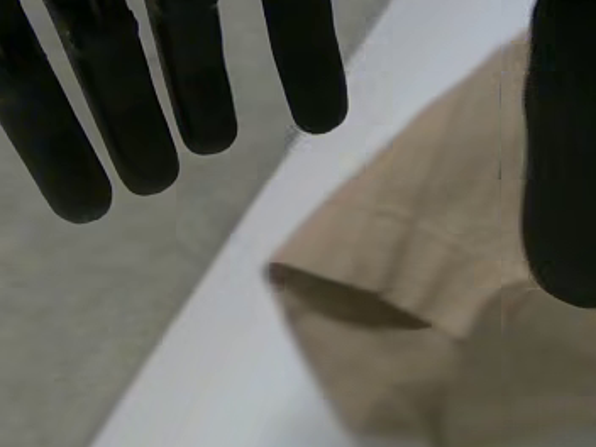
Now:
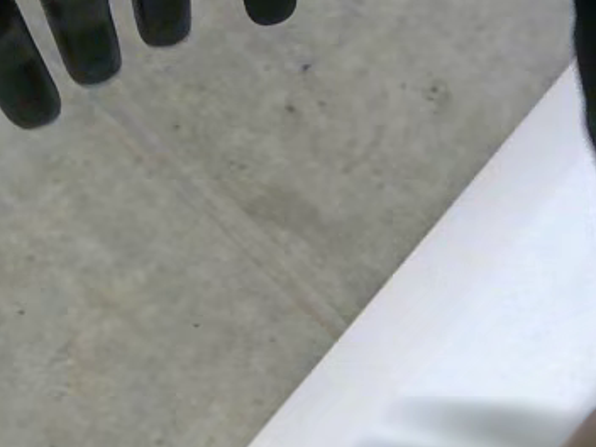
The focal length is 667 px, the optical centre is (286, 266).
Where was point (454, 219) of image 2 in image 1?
[301, 153]
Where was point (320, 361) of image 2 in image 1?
[195, 291]
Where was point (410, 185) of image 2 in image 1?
[260, 123]
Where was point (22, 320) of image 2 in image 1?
out of view
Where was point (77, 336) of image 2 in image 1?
out of view
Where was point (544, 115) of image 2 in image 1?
[371, 53]
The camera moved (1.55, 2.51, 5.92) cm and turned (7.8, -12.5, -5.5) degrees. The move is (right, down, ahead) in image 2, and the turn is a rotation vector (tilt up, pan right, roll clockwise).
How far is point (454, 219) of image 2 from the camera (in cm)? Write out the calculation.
Same point in image 1: (301, 153)
Lens distortion: small
Without the rotation = (301, 153) rotated by (-7.8, 12.5, 5.5) degrees = (455, 252)
Disparity in y = 252 - 219 = 33 px
Pixels from centre = 252 - 266 = -14 px
Depth = (focal length × move down - pixels from centre × move ahead) / disparity = (667 × 2.51 - (-14) × 5.92) / 33 = (1674.17 - (-82.88)) / 33 = 1757.05 / 33 = 53.2 cm
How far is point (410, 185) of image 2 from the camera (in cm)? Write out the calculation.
Same point in image 1: (260, 123)
Lens distortion: small
Without the rotation = (260, 123) rotated by (-7.8, 12.5, 5.5) degrees = (415, 220)
Disparity in y = 220 - 185 = 35 px
Pixels from centre = 220 - 266 = -46 px
Depth = (focal length × move down - pixels from centre × move ahead) / disparity = (667 × 2.51 - (-46) × 5.92) / 35 = (1674.17 - (-272.32)) / 35 = 1946.49 / 35 = 55.6 cm
